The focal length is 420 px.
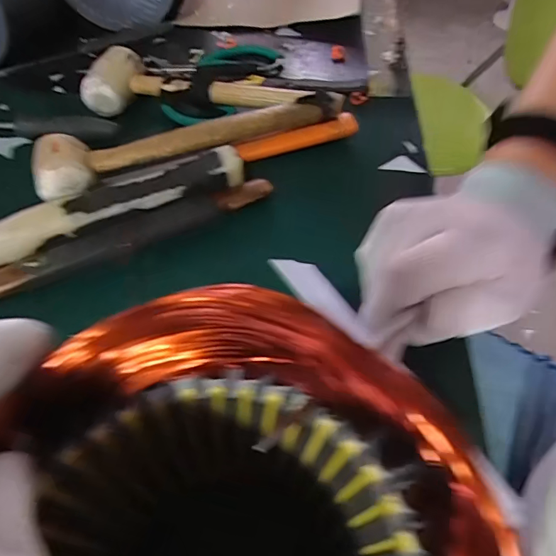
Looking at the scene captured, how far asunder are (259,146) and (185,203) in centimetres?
9.2

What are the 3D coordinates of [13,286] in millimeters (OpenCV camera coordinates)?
(-194, 6, 312)

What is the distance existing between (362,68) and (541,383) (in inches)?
16.13

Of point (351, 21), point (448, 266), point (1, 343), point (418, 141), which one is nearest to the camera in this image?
point (1, 343)

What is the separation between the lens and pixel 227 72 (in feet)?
1.576

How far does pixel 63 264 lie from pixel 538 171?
32.5cm

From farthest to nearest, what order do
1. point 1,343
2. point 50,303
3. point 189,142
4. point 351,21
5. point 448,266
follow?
1. point 351,21
2. point 189,142
3. point 50,303
4. point 448,266
5. point 1,343

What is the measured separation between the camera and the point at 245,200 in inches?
13.82

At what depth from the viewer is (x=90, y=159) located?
354 millimetres

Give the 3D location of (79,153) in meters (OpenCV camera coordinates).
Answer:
(-0.162, -0.102, 0.347)

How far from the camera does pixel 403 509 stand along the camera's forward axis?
0.374 feet

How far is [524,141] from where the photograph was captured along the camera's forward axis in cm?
24.7

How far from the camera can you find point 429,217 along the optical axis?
0.672 feet

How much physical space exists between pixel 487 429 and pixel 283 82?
17.12 inches

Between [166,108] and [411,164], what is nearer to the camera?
[411,164]

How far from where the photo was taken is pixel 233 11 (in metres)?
0.608

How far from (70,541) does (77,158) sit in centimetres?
26.9

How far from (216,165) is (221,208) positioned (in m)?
0.037

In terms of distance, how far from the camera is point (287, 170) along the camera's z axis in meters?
0.379

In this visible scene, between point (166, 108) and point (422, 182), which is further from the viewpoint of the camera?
point (166, 108)

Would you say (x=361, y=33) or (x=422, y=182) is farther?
(x=361, y=33)

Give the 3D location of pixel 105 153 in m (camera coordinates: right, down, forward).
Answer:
(-0.146, -0.105, 0.360)

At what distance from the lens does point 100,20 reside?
569 millimetres
